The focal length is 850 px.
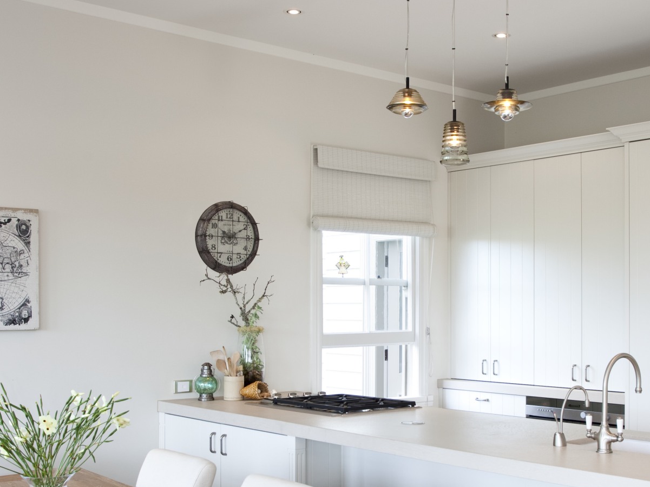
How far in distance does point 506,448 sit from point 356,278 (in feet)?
8.79

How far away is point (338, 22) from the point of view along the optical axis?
179 inches

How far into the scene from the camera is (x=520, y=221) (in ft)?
17.7

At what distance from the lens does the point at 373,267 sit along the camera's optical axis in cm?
554

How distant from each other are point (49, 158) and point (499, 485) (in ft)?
8.60

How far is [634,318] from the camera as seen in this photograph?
4.60 m

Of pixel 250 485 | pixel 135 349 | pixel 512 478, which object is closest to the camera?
pixel 250 485

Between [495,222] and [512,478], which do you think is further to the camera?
[495,222]

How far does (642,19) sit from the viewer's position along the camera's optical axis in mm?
4356

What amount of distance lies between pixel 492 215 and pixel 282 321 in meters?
1.63

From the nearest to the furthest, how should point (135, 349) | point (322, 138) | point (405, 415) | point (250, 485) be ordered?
point (250, 485) → point (405, 415) → point (135, 349) → point (322, 138)

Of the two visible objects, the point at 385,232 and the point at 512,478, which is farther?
the point at 385,232

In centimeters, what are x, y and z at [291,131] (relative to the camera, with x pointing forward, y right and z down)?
(510, -18, -66)

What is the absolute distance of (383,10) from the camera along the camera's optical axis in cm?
431

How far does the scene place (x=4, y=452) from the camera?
7.37 ft

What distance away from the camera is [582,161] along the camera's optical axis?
5.07 metres

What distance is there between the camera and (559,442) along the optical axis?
9.39 feet

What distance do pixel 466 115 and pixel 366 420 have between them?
3027 millimetres

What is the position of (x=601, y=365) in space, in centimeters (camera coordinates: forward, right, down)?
(482, 162, 71)

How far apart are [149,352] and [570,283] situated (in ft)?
8.19

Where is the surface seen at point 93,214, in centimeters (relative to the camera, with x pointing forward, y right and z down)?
(433, -113, -14)

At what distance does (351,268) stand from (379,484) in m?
2.08

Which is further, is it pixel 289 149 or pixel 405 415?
pixel 289 149
